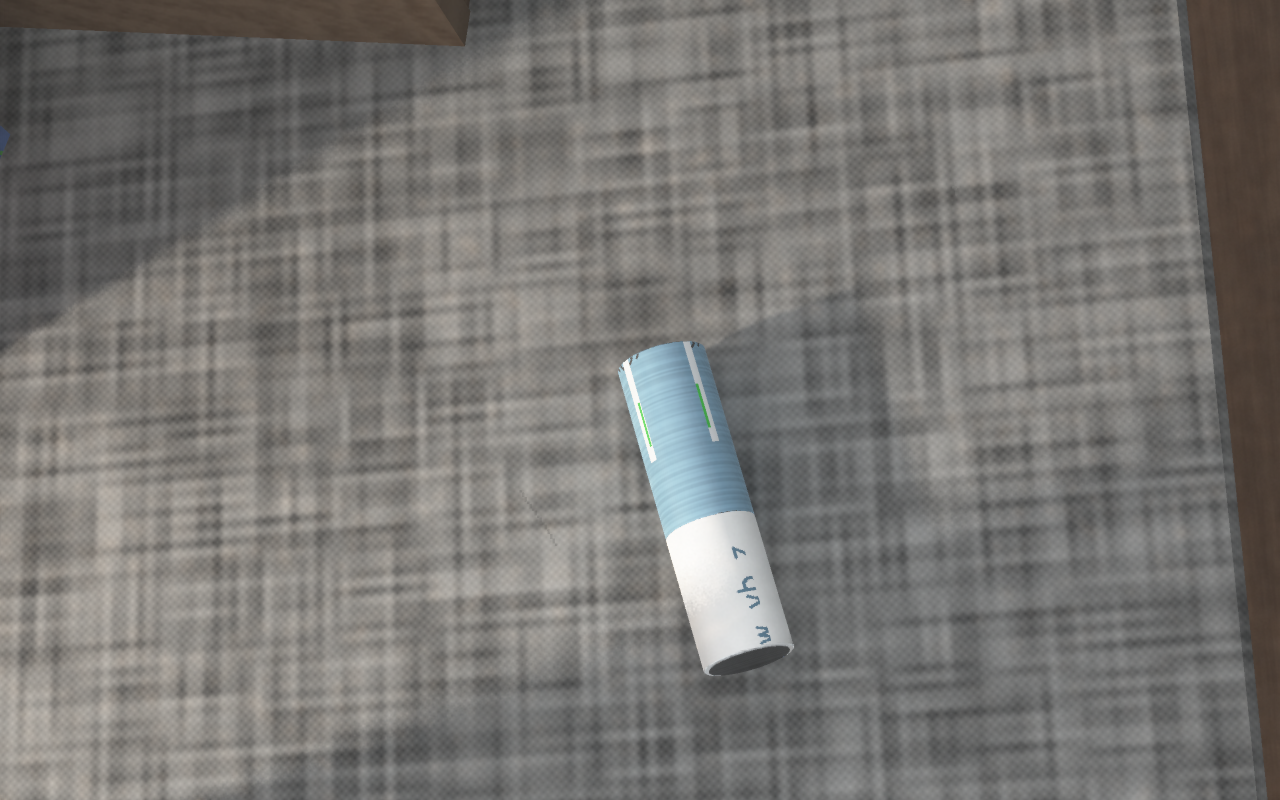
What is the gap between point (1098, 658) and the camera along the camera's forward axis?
0.52 meters

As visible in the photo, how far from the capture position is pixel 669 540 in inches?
20.72

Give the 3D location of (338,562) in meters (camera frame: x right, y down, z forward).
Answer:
(-0.062, 0.034, 0.553)

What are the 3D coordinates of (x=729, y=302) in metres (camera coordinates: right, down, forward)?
(0.018, -0.020, 0.552)

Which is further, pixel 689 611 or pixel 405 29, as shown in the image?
pixel 405 29

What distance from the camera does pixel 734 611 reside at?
0.52 m

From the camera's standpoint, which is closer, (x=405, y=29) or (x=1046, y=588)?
(x=1046, y=588)

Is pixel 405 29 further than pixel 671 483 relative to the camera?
Yes

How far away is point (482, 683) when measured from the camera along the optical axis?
0.54 meters

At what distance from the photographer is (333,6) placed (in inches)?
22.35

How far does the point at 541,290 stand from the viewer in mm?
561

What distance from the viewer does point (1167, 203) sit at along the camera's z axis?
539mm

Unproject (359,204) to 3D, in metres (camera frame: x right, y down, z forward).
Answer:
(-0.060, -0.042, 0.575)

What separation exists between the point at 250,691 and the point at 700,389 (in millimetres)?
112

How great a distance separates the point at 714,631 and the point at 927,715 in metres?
0.04

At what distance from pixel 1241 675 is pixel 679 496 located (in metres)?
0.11

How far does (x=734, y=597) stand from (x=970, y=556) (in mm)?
49

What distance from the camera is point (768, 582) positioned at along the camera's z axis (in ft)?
1.71

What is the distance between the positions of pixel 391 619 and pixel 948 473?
0.12 m

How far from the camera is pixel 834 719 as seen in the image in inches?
20.62

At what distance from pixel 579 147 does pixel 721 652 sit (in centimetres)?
11.9
